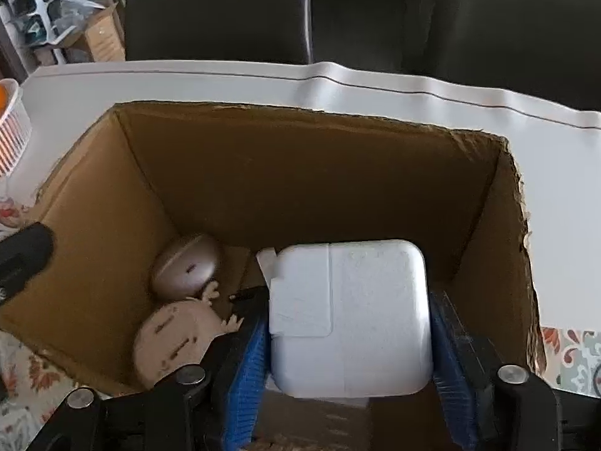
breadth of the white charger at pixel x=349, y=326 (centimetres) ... 4.2
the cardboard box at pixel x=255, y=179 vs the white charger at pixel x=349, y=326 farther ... cardboard box
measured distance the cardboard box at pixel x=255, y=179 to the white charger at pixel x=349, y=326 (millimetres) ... 152
